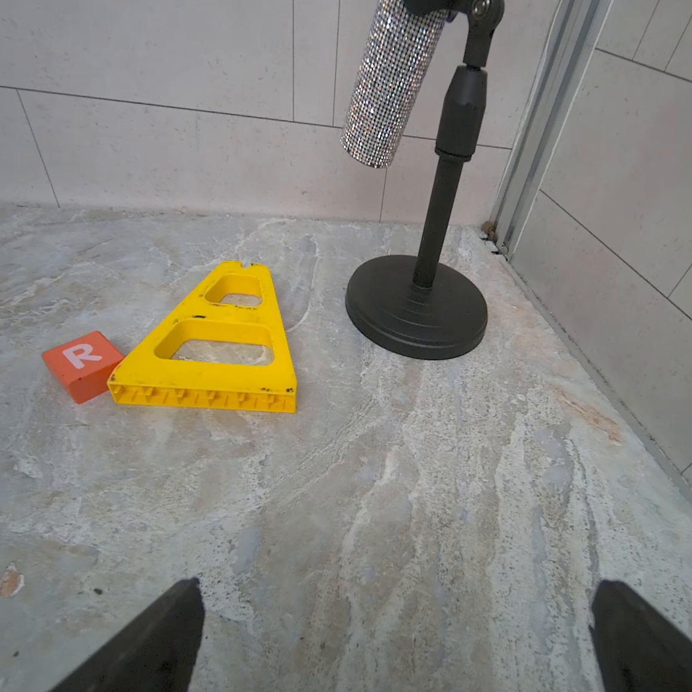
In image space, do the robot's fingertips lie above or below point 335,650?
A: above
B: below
A
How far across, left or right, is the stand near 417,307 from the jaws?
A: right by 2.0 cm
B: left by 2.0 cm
A
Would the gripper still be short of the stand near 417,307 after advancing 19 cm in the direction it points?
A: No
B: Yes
B
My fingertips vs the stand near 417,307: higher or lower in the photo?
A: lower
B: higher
A
